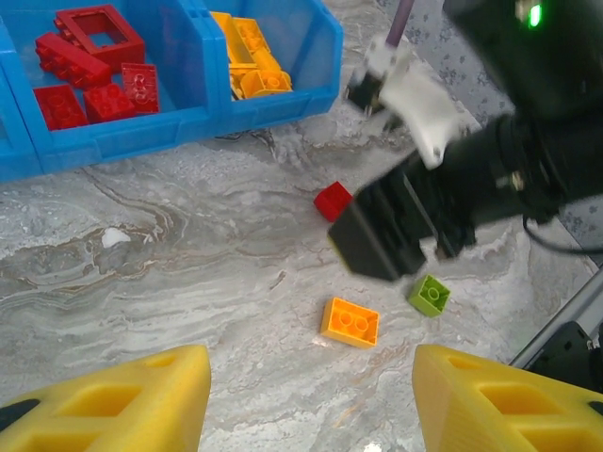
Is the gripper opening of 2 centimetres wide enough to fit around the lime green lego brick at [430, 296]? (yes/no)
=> No
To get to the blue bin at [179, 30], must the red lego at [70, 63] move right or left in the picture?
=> Right
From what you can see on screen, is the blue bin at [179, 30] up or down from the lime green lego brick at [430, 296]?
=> Up
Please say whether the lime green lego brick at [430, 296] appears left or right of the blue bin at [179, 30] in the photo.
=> Right
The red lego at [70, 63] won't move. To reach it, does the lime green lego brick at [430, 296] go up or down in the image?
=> Up
